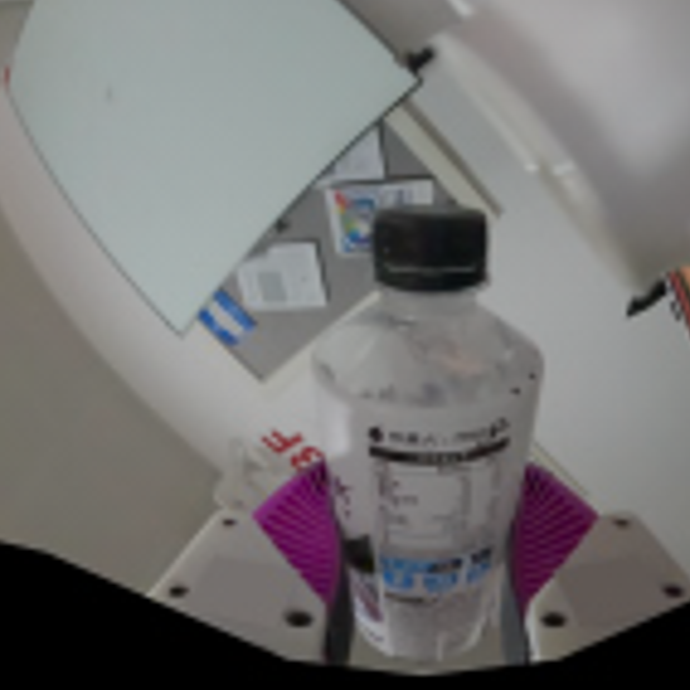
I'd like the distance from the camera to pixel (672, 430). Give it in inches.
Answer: It's 51.5 in away.
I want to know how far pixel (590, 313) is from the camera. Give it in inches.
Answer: Maybe 45.6 in.
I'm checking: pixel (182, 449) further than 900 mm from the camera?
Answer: Yes
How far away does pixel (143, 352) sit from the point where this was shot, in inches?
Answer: 66.7 in or so.
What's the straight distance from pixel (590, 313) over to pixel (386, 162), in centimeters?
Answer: My estimate is 77.4 cm.
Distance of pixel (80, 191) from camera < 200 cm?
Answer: Yes
